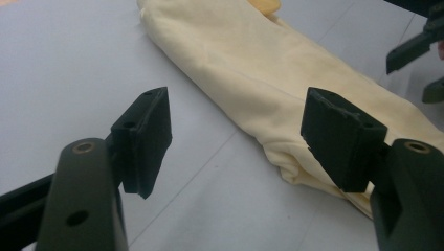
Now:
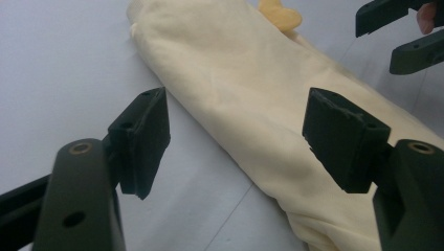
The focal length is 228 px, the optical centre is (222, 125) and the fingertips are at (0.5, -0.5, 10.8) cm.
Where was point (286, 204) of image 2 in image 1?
[261, 136]
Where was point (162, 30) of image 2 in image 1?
[165, 10]
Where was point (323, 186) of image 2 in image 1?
[287, 118]
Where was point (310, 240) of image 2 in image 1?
[280, 161]
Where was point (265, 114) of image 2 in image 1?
[247, 73]
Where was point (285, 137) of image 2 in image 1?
[260, 85]
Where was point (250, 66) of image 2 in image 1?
[236, 39]
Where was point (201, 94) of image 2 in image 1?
[195, 56]
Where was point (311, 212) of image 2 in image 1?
[279, 137]
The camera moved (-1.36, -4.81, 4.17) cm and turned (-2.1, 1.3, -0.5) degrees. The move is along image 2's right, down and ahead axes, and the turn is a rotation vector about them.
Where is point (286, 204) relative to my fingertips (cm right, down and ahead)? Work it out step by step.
Same point in image 1: (261, 136)
Lens distortion: small
Corrected for the turn = (261, 136) rotated by (2.1, -1.3, 0.5) degrees = (256, 128)
Disparity in y = 128 - 204 = -76 px
Pixels from centre = 128 - 125 = 3 px
Depth = (focal length · move down - pixels from centre · move ahead) / disparity = (228 · (-4.81) - 3 · 4.17) / (-76) = (-1096.68 - 12.51) / (-76) = -1109.19 / (-76) = 14.6 cm
Right of the camera = (x - centre x) · depth / focal length = (286 - 222) · 14.6 / 228 = 4.1 cm
Down from the camera = (y - centre y) · depth / focal length = (204 - 125) · 14.6 / 228 = 5.1 cm
Offset = (right, down, depth) - fingertips = (4.1, 5.1, 14.6) - (0.5, -0.5, 10.8) = (3.6, 5.6, 3.8) cm
Would closing now pinch that exact spot? no
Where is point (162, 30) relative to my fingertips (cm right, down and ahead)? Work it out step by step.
Same point in image 1: (165, 10)
Lens distortion: small
Corrected for the turn = (165, 10) rotated by (2.1, -1.3, 0.5) degrees = (159, -2)
Disparity in y = -2 - 30 = -32 px
Pixels from centre = -2 - 125 = -127 px
Depth = (focal length · move down - pixels from centre · move ahead) / disparity = (228 · (-4.81) - (-127) · 4.17) / (-32) = (-1096.68 - (-529.59)) / (-32) = -567.09 / (-32) = 17.7 cm
Right of the camera = (x - centre x) · depth / focal length = (162 - 222) · 17.7 / 228 = -4.7 cm
Down from the camera = (y - centre y) · depth / focal length = (30 - 125) · 17.7 / 228 = -7.4 cm
Offset = (right, down, depth) - fingertips = (-4.7, -7.4, 17.7) - (0.5, -0.5, 10.8) = (-5.2, -6.9, 6.9) cm
Would closing now pinch that exact spot? no
